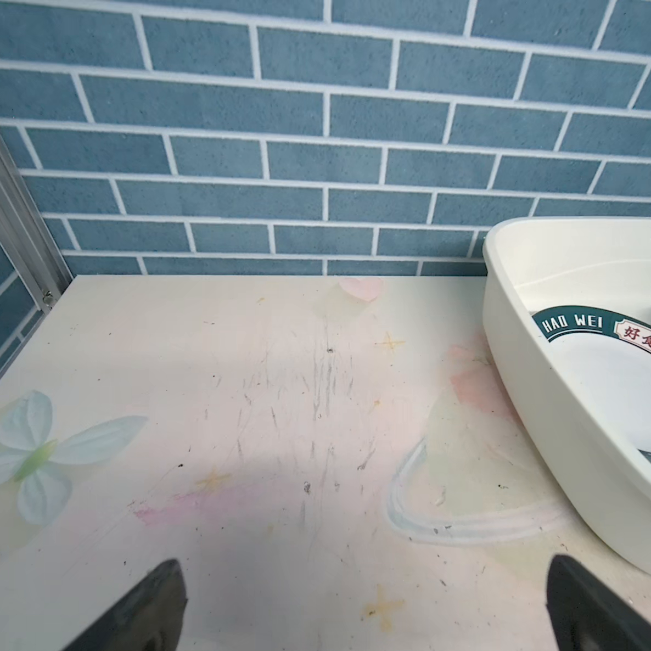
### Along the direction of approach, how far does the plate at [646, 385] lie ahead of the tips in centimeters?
Along where the gripper points, the separation between its tips and the plate at [646, 385] is 21.3cm.

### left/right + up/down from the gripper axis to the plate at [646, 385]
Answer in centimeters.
In the tool frame, pointing the fingers straight at the plate at [646, 385] calls for a shift of 24.4cm right and 8.1cm down.

